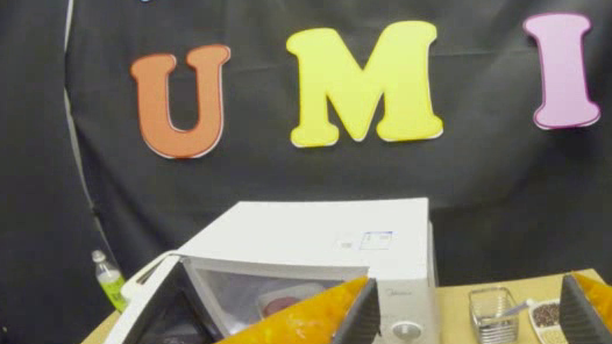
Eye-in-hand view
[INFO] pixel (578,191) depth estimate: 69.6 cm.
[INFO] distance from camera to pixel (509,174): 74.4 cm.
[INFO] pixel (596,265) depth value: 72.6 cm.
